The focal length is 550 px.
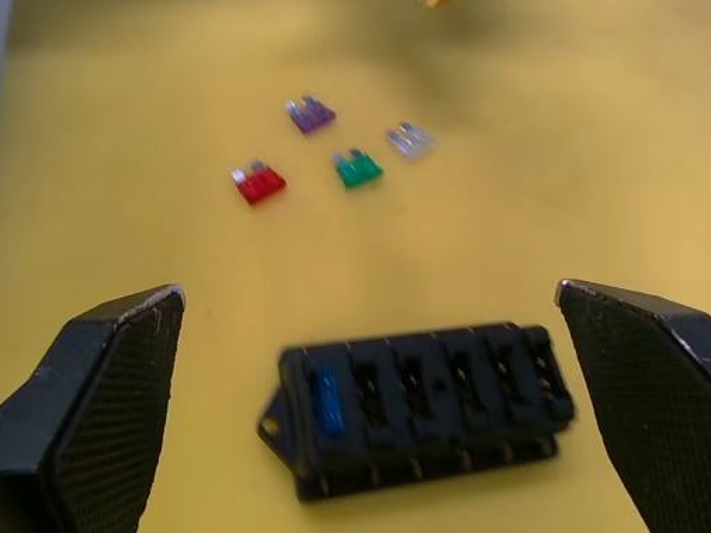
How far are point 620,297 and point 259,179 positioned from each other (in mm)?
169

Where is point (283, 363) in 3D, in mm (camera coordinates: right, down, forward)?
(-25, 33, 186)

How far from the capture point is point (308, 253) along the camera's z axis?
22.4cm

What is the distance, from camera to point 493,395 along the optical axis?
18.2cm

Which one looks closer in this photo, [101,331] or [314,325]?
[101,331]

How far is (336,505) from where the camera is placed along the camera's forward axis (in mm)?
184

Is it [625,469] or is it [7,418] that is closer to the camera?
[7,418]

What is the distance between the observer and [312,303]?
8.46 inches

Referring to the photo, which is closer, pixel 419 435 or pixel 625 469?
pixel 625 469

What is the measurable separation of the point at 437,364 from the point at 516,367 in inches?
1.05

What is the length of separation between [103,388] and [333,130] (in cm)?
20.9

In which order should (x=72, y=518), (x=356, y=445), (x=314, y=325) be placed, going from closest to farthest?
1. (x=72, y=518)
2. (x=356, y=445)
3. (x=314, y=325)

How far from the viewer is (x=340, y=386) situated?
17.4cm

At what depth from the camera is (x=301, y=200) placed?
23.5 cm

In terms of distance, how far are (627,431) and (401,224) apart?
6.48 inches

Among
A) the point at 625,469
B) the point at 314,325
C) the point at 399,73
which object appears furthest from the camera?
the point at 399,73

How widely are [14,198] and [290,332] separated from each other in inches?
4.77

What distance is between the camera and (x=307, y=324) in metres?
0.210

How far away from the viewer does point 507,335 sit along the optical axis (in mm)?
190

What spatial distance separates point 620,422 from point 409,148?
195 millimetres

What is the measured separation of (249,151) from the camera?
0.790ft

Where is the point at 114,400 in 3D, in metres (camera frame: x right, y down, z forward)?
(-0.031, 0.017, 0.069)

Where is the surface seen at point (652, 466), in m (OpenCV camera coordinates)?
(0.042, 0.028, 0.079)
